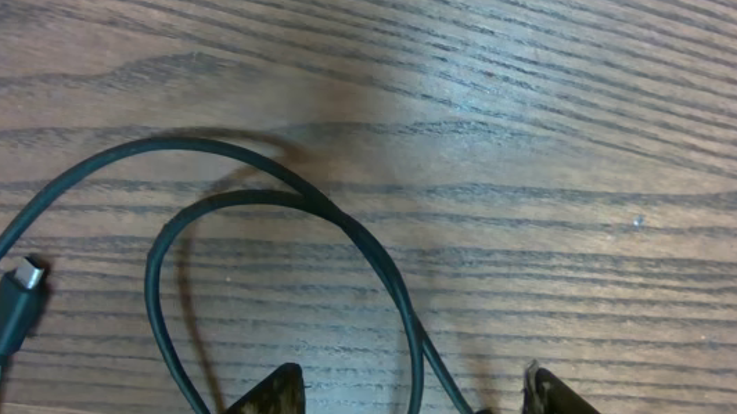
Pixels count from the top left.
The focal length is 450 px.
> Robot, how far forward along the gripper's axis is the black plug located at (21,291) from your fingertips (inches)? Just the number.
1.4
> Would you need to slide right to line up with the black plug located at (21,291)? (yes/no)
no
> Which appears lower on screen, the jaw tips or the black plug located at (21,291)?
the jaw tips
